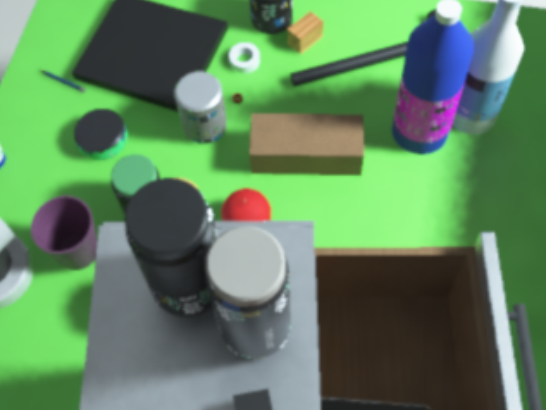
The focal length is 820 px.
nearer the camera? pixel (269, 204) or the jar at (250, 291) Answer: jar at (250, 291)
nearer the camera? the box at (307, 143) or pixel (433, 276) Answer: pixel (433, 276)
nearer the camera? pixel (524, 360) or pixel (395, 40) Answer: pixel (524, 360)
